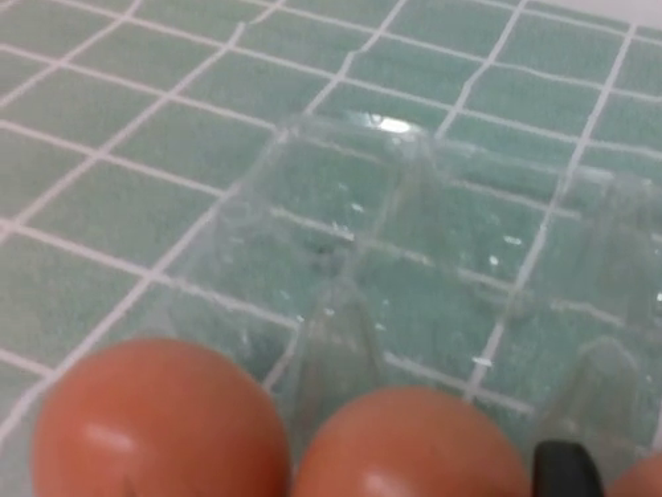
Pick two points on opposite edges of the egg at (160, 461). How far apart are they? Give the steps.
True size ≈ 4.4 cm
Opposite edges: (32, 461), (287, 461)
Size in the image = 287 − 32 = 255 px
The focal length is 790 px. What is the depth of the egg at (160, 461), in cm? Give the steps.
Depth = focal length × true size ÷ size in the image = 790 × 4.4 ÷ 255 = 13.6 cm
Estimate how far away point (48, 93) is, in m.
0.29
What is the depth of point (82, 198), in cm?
24.6
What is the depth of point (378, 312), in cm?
22.0
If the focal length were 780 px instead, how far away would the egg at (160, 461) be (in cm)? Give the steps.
Depth = focal length × true size ÷ size in the image = 780 × 4.4 ÷ 255 = 13.5 cm
